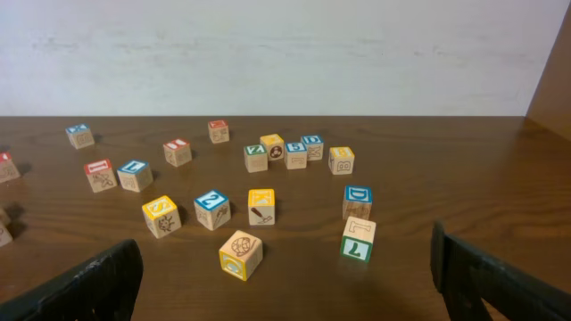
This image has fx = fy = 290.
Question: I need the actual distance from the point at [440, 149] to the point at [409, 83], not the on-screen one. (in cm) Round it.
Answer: 17 cm.

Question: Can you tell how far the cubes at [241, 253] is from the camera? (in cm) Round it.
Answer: 27 cm.

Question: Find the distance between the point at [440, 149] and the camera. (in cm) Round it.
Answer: 51 cm.

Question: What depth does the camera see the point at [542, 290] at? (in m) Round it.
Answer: 0.06 m.

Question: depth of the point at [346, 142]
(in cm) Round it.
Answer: 53 cm.

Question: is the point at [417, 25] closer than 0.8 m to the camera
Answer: Yes.

